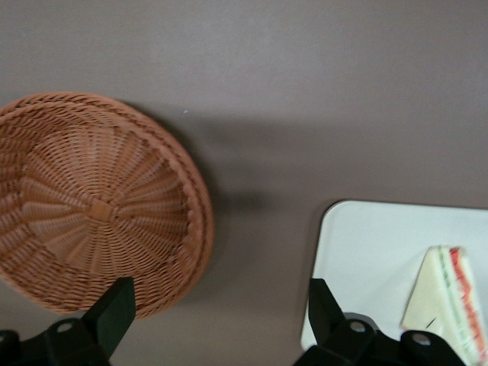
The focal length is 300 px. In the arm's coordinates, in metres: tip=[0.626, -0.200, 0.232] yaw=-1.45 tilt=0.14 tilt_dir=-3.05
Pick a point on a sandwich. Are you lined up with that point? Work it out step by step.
Sandwich: at (446, 301)
Spot straight below the gripper: (236, 175)
Offset right in the image ≈ 0.271 m
Offset up in the image ≈ -0.158 m
Image right, in the arm's axes = (cos(yaw), sin(yaw)) = (cos(-1.45), sin(-1.45)) = (0.121, -0.993)
Image up, in the arm's axes = (-sin(yaw), cos(yaw)) = (0.993, 0.121)
Move = offset right × image right + offset up × image up = 0.271 × (0.121, -0.993) + (-0.158) × (0.993, 0.121) = (-0.124, -0.288) m
Goal = tip + move = (0.626, -0.200) + (-0.124, -0.288) = (0.502, -0.488) m
Length of the move = √((-0.124)² + (-0.288)²) = 0.314 m
Lined up (within 0.02 m)? 0.314 ≥ 0.02, so no
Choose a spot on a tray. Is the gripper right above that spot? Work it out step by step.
Tray: at (366, 252)
Spot straight below the gripper: (236, 175)
Offset right in the image ≈ 0.182 m
Offset up in the image ≈ -0.115 m
Image right, in the arm's axes = (cos(yaw), sin(yaw)) = (cos(-1.45), sin(-1.45)) = (0.121, -0.993)
Image up, in the arm's axes = (-sin(yaw), cos(yaw)) = (0.993, 0.121)
Move = offset right × image right + offset up × image up = 0.182 × (0.121, -0.993) + (-0.115) × (0.993, 0.121) = (-0.092, -0.195) m
Goal = tip + move = (0.626, -0.200) + (-0.092, -0.195) = (0.534, -0.395) m
Length of the move = √((-0.092)² + (-0.195)²) = 0.216 m
Lined up (within 0.02 m)? 0.216 ≥ 0.02, so no
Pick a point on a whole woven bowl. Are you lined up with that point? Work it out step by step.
Whole woven bowl: at (94, 202)
Spot straight below the gripper: (236, 175)
Offset right in the image ≈ -0.180 m
Offset up in the image ≈ -0.031 m
Image right, in the arm's axes = (cos(yaw), sin(yaw)) = (cos(-1.45), sin(-1.45)) = (0.121, -0.993)
Image up, in the arm's axes = (-sin(yaw), cos(yaw)) = (0.993, 0.121)
Move = offset right × image right + offset up × image up = -0.180 × (0.121, -0.993) + (-0.031) × (0.993, 0.121) = (-0.053, 0.175) m
Goal = tip + move = (0.626, -0.200) + (-0.053, 0.175) = (0.573, -0.025) m
Length of the move = √((-0.053)² + 0.175²) = 0.183 m
Lined up (within 0.02 m)? 0.183 ≥ 0.02, so no
